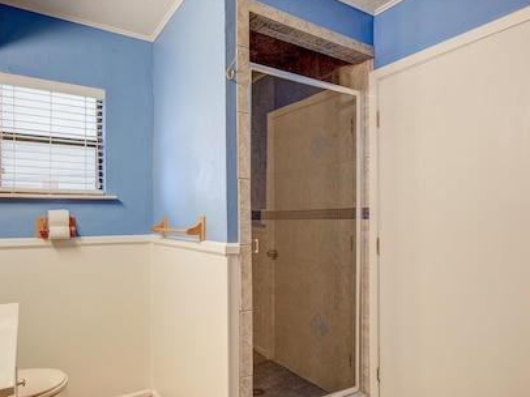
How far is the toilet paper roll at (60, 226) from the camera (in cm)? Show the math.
Opposite edges: (59, 209), (59, 239)
Actual span ≈ 17.8 cm
Apparent span = 239 - 209 = 30 px
Focal length ≈ 370 px
Distance from the camera = focal length * actual span / apparent span = 370 * 17.8 / 30 = 219.5 cm
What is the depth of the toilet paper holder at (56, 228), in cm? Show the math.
Opposite edges: (36, 228), (76, 227)
Actual span ≈ 23.6 cm
Apparent span = sqrt((76 - 36)^2 + (228 - 227)^2) = 40 px
Distance from the camera = focal length * actual span / apparent span = 370 * 23.6 / 40 = 218.3 cm
